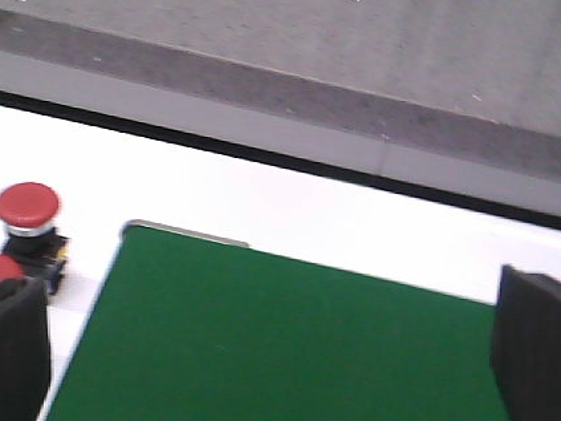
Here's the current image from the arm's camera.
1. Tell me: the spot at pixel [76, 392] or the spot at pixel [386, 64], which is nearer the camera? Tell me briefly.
The spot at pixel [76, 392] sits closer.
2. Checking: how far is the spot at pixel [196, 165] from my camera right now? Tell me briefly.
Looks like 57.4 cm.
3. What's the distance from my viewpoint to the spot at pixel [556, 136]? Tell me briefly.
It's about 53.9 cm away.
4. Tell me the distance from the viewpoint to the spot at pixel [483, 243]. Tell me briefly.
Roughly 56.8 cm from the viewpoint.
